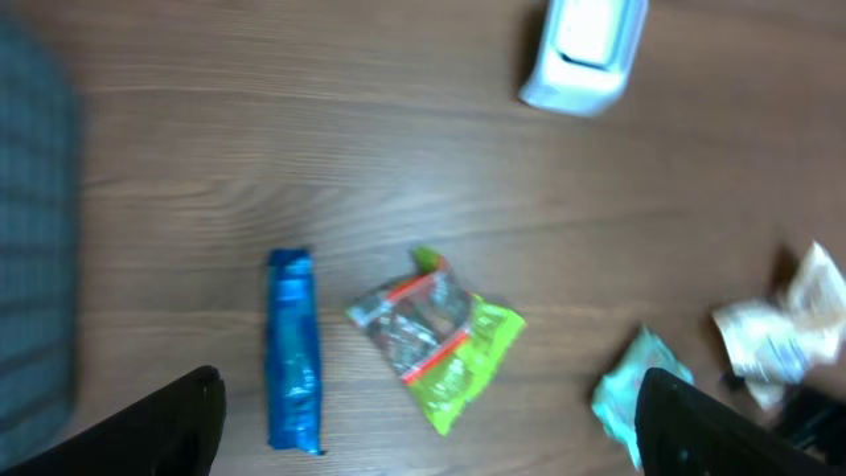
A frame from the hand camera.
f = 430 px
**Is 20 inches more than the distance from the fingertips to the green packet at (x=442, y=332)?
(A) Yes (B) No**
A

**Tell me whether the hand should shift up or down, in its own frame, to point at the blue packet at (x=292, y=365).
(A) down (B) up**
A

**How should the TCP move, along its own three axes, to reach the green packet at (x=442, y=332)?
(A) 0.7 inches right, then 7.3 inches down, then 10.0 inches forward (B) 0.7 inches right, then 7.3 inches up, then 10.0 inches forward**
A

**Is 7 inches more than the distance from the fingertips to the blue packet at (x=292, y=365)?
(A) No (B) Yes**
A

